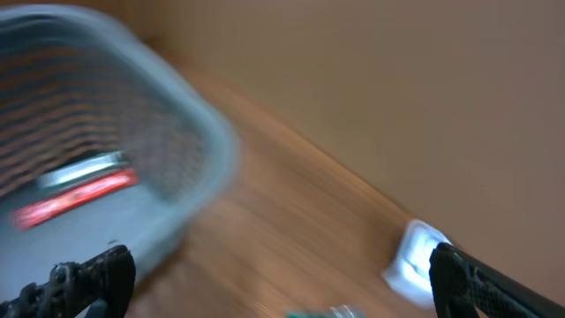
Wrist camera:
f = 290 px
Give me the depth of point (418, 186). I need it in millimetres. 630 millimetres
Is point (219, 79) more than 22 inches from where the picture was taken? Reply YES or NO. YES
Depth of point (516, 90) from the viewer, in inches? 16.4 inches
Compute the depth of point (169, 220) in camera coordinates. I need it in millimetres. 240 millimetres
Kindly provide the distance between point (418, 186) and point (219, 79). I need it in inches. 21.6 inches
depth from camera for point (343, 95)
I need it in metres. 0.584 metres
